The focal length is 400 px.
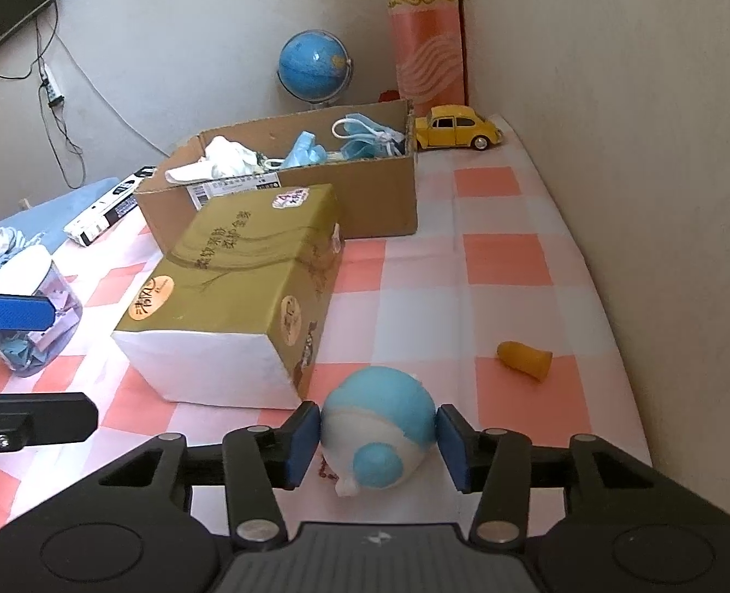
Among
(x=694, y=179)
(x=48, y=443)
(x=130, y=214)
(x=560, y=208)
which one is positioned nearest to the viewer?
(x=48, y=443)

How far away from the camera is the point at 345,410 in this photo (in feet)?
0.413

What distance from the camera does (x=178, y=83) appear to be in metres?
1.168

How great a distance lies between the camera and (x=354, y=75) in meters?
1.149

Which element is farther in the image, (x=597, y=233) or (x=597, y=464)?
(x=597, y=233)

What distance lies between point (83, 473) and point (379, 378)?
0.194m

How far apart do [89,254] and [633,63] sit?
521 mm

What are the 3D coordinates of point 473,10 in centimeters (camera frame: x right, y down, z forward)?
(18.6, -51.5, 57.7)

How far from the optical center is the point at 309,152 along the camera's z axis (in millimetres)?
304

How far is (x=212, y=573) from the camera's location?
42mm

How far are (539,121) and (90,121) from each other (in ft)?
5.335

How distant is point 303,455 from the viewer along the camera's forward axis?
0.106m

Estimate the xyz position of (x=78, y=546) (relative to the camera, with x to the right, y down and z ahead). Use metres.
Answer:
(-0.043, 0.036, 0.040)

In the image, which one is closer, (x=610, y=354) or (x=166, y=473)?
(x=166, y=473)

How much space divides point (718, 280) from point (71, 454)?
34.7cm

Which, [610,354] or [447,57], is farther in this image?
[447,57]

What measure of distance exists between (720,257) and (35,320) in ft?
1.043

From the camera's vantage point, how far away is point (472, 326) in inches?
8.75

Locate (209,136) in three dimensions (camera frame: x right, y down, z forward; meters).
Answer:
(-0.165, -0.171, 0.386)

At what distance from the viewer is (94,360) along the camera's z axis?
25.4 centimetres

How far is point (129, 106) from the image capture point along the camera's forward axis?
121.1 cm

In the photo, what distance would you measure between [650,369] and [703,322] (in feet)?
0.168

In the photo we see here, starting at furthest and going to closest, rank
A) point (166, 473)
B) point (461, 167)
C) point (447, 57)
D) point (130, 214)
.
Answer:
point (447, 57)
point (130, 214)
point (461, 167)
point (166, 473)
